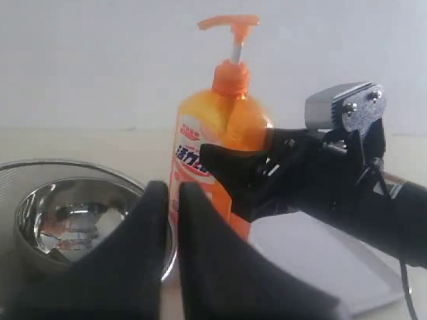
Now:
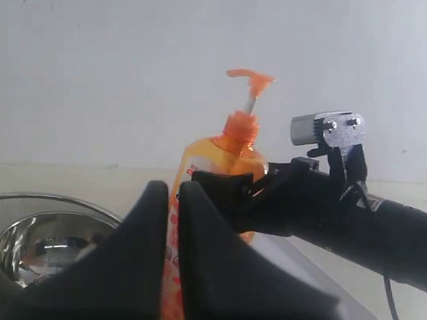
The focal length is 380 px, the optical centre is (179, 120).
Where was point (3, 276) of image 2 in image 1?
[25, 243]
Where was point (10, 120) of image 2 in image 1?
[23, 85]
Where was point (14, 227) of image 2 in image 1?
[33, 195]
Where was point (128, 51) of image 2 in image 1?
[139, 8]
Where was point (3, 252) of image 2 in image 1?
[24, 218]
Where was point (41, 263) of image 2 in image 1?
[63, 229]
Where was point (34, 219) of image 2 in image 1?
[53, 185]
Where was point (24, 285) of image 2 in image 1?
[46, 251]
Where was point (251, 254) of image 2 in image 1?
on the gripper
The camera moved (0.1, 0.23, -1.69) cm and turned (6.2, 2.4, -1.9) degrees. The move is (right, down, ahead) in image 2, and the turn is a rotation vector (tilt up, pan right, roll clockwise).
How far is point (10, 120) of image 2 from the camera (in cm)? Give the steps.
In image 1: (23, 85)
Lens distortion: small
With the camera's turn undone = (23, 85) rotated by (-6.2, -2.4, 1.9) degrees = (5, 120)
Disparity in x = 5 - 10 = -5 px, too small to triangulate
Estimated depth ≈ 60.4 cm
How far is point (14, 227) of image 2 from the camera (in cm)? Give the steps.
In image 1: (33, 195)
Lens distortion: small
With the camera's turn undone = (33, 195) rotated by (-6.2, -2.4, 1.9) degrees = (7, 235)
Disparity in y = 235 - 227 = 8 px, too small to triangulate
Estimated depth ≈ 35.9 cm
